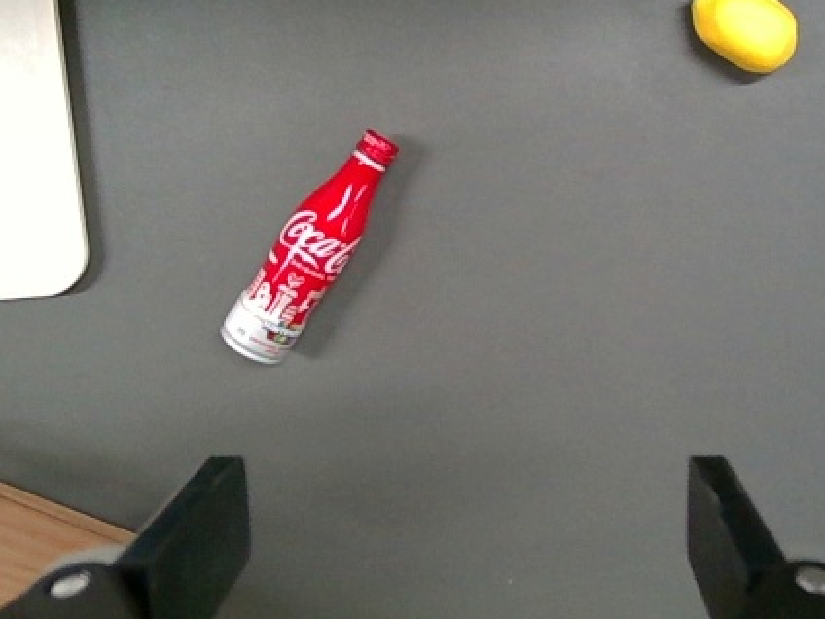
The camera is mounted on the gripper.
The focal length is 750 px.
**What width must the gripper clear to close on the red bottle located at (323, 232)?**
About 5.1 cm, judging by the image.

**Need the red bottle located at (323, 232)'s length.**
Maybe 19.3 cm.

